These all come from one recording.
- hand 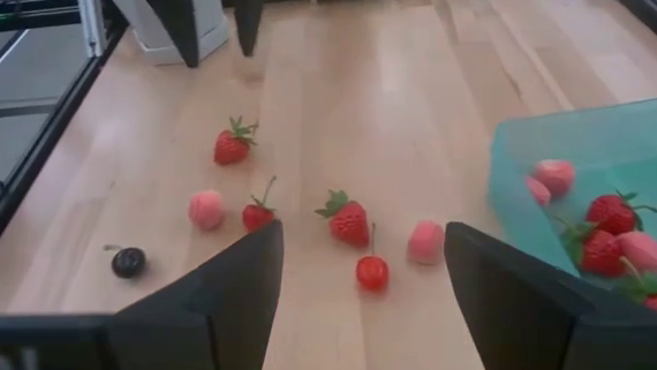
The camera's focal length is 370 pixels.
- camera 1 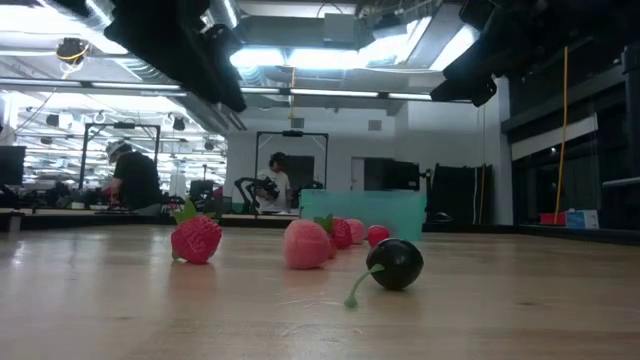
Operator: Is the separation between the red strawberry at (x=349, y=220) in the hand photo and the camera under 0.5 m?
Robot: yep
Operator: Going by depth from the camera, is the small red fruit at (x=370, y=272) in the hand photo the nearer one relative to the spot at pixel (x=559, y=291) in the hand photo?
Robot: nope
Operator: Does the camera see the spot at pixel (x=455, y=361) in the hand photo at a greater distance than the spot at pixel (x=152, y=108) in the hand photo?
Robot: nope
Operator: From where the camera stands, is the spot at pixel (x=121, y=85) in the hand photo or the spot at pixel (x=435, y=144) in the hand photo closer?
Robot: the spot at pixel (x=435, y=144) in the hand photo
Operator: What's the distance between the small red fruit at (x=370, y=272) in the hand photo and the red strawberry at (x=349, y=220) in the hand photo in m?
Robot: 0.044 m
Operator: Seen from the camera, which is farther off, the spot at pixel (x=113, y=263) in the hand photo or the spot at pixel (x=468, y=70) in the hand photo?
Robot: the spot at pixel (x=468, y=70) in the hand photo
